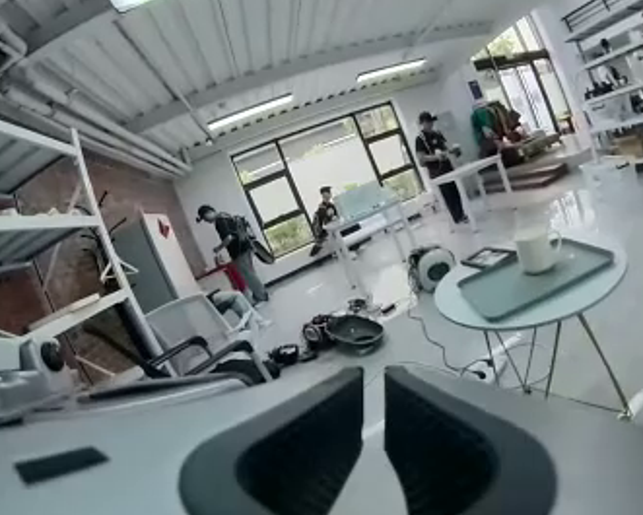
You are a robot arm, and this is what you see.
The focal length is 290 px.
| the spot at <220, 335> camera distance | 1.76 metres |
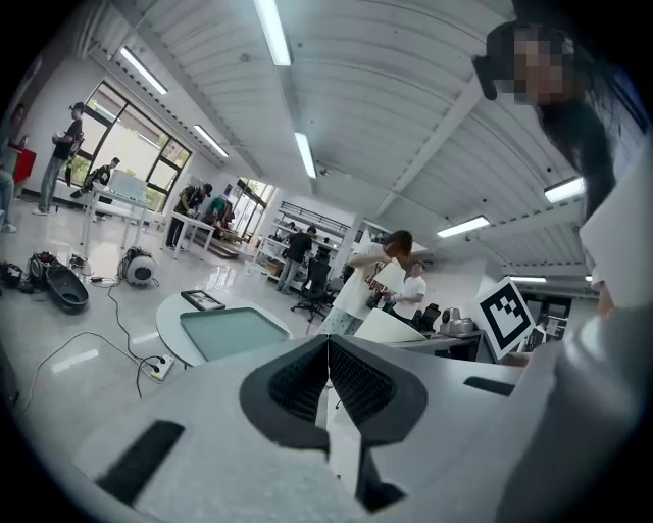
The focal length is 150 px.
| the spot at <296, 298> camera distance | 3.29 metres |
